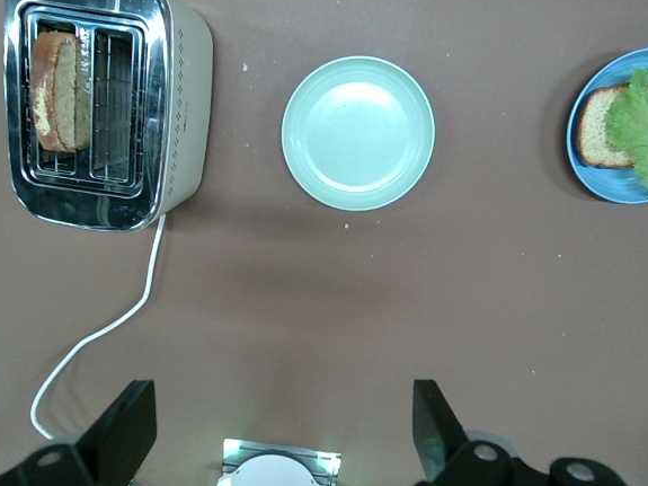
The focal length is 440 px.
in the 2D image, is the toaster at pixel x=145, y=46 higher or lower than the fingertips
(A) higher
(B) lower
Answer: (A)
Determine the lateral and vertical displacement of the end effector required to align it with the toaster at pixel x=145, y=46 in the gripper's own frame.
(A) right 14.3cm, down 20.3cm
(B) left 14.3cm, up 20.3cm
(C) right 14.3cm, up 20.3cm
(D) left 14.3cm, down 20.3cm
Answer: (B)
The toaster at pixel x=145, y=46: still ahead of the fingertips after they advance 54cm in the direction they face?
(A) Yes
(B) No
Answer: (B)
